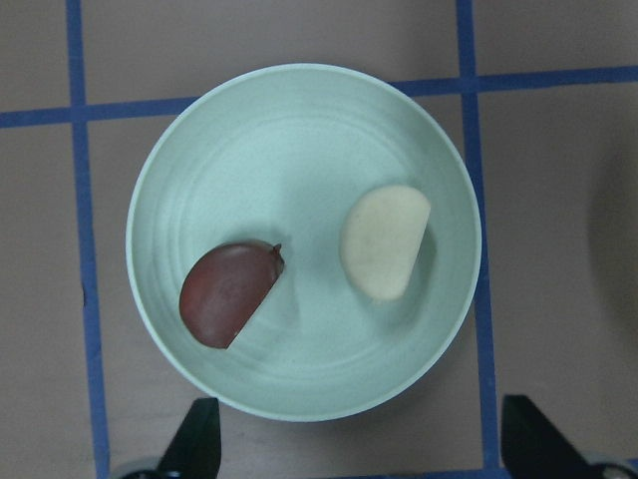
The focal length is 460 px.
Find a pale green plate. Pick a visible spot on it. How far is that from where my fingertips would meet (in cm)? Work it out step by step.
Where the fingertips would meet: pixel (357, 406), depth ≈ 16.0 cm
Pale green plate: pixel (269, 160), depth ≈ 27.3 cm
Ahead = object depth − fingertip depth = 27.3 − 16.0 = 11.3 cm
Right of the fingertips ≈ -4.4 cm
Down from the fingertips ≈ -10.5 cm
Total distance = √(ahead² + right² + down²) = √(11.3² + (-4.4)² + (-10.5)²) = 16.0 cm
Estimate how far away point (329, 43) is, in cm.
27.3
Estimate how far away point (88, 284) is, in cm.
27.9
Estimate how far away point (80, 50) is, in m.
0.275
